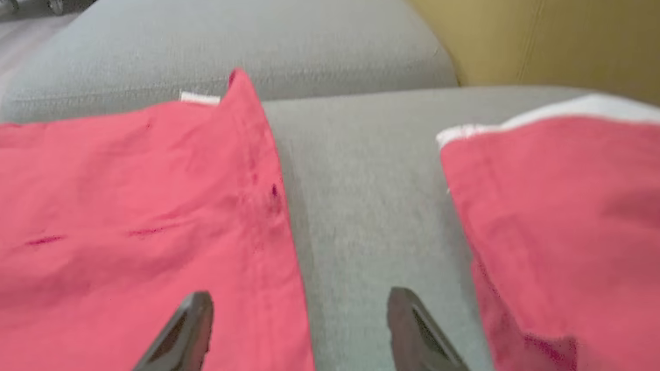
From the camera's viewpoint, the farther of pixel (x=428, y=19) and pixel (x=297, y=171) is pixel (x=428, y=19).
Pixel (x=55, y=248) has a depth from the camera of 16.0 cm.
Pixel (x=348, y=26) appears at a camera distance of 55.9 cm.
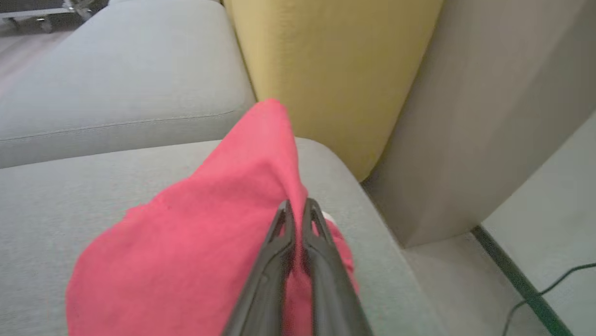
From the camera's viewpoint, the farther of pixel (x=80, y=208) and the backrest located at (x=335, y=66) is the backrest located at (x=335, y=66).
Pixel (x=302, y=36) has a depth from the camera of 38.5 cm.
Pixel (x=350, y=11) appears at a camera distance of 36.2 cm.
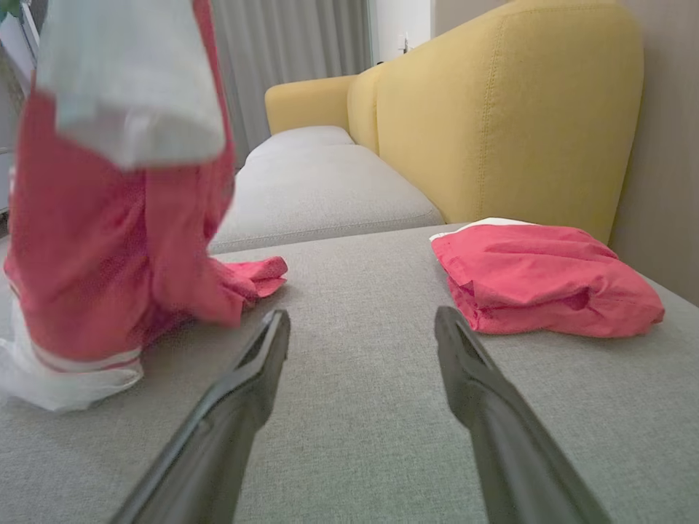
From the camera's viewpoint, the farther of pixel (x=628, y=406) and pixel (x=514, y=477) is pixel (x=628, y=406).
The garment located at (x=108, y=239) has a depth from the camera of 21.2 cm.
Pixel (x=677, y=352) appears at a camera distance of 24.5 cm.
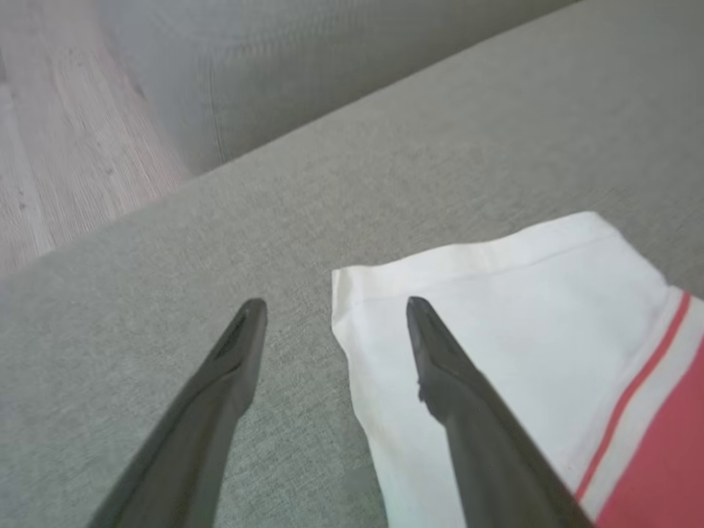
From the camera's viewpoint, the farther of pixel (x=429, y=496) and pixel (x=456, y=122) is pixel (x=456, y=122).
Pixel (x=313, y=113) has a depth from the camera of 34.8 cm.
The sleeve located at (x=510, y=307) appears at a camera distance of 16.4 cm.
